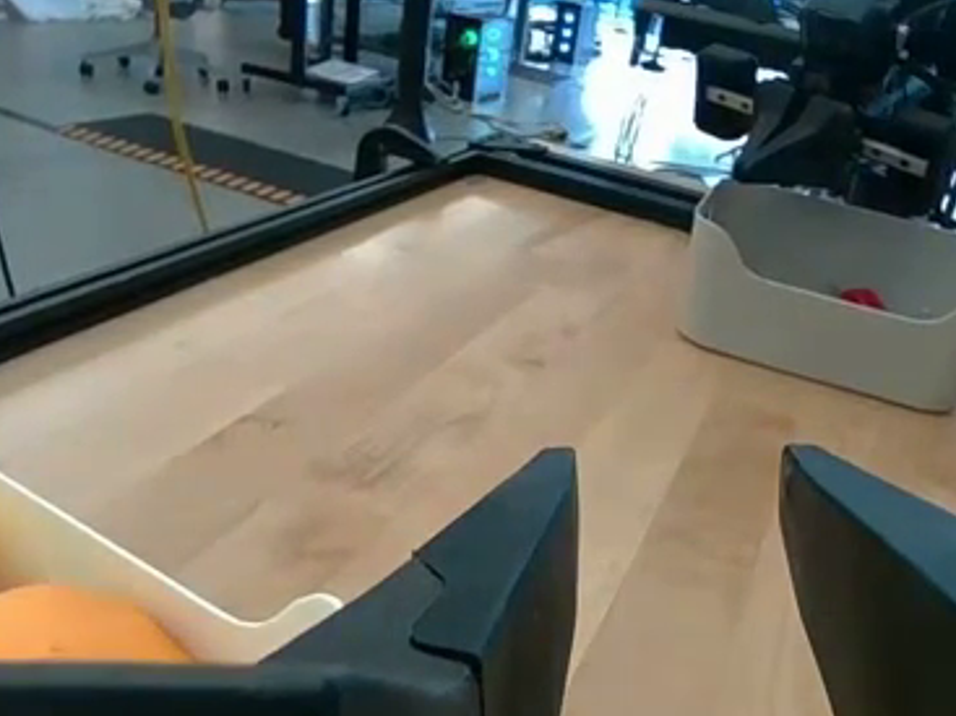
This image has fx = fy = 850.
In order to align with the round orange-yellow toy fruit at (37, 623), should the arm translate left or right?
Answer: left
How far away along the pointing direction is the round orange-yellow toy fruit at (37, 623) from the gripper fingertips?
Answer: 6.3 cm
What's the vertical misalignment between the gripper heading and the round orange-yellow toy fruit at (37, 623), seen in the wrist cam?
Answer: down by 7.0 cm
